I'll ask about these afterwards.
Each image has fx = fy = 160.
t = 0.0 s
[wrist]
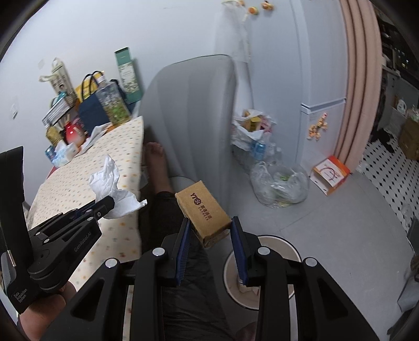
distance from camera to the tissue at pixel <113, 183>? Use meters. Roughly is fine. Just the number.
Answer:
0.18
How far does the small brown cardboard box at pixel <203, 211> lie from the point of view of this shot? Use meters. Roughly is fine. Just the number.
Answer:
0.12
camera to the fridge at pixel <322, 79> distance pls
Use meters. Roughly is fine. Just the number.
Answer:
0.52
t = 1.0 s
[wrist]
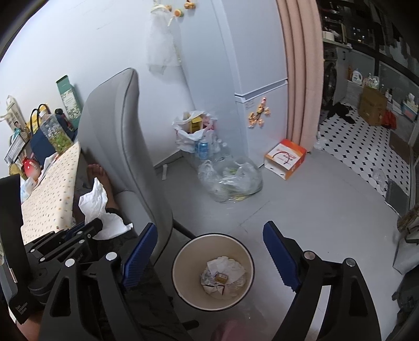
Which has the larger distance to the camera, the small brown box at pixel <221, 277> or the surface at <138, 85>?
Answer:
small brown box at pixel <221, 277>
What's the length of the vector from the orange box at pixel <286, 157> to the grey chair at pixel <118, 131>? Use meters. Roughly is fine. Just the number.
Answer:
1.01
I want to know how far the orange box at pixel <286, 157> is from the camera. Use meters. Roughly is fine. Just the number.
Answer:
1.00
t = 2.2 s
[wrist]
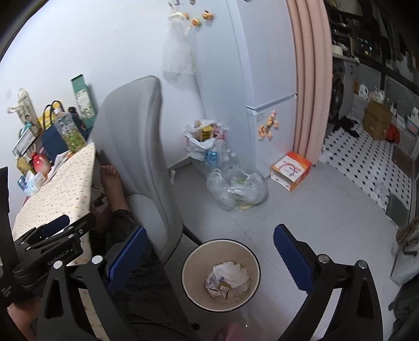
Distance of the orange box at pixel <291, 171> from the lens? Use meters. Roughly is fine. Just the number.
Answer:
1.03
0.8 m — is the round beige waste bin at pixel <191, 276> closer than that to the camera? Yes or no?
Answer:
yes
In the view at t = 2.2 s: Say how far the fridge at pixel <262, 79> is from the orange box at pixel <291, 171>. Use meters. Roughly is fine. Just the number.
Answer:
0.65
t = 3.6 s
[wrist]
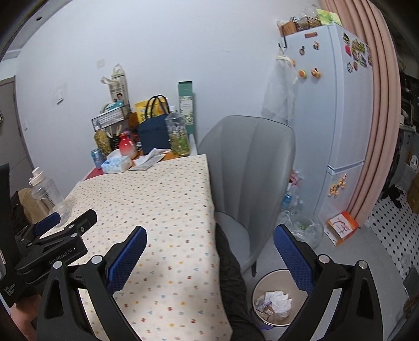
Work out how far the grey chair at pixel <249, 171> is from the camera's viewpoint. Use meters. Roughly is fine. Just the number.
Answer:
0.63
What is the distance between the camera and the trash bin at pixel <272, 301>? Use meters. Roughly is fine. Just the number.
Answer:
0.55
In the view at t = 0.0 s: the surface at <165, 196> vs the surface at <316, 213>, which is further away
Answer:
surface at <316, 213>
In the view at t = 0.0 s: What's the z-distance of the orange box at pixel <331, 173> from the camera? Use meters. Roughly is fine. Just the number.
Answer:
0.88
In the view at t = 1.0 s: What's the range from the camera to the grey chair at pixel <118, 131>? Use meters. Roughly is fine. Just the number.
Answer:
0.30
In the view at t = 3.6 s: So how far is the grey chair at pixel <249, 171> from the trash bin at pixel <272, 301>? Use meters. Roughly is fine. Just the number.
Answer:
0.63
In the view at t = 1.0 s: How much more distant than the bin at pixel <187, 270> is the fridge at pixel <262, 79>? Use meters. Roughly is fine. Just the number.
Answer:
0.19
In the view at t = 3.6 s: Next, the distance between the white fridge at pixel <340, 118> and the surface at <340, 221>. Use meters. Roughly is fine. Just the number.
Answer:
0.82
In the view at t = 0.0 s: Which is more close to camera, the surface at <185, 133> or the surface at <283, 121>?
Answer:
surface at <185, 133>
